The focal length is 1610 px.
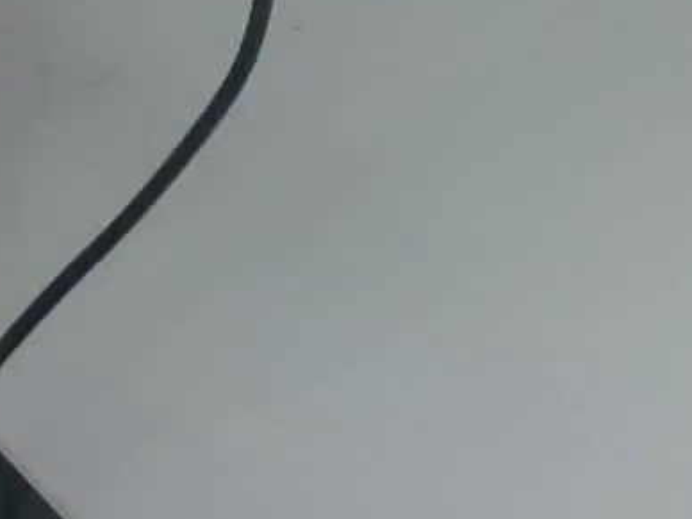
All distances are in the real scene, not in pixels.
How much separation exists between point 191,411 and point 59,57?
0.14 m

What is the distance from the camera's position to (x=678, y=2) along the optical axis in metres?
0.46

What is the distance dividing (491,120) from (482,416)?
0.297 feet

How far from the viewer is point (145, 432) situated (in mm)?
453

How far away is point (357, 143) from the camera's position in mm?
471

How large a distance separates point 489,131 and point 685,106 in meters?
0.06

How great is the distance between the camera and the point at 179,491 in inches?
17.37

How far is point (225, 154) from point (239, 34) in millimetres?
43

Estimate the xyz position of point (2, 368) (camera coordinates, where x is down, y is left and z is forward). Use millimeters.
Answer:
(31, 99, 481)

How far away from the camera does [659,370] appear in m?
0.41

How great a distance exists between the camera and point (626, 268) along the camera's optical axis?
0.42 m

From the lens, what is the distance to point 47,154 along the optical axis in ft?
1.68

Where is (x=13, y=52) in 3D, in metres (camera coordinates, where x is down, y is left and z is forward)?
(-0.067, 0.107, 0.536)

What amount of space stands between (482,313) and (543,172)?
45 millimetres

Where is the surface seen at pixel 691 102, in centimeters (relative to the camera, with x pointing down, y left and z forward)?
(-4.3, -9.5, 44.0)

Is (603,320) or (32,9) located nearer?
(603,320)

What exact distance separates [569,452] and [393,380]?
54 mm

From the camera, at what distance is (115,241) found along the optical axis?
0.48 meters

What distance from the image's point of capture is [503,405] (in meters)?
0.42
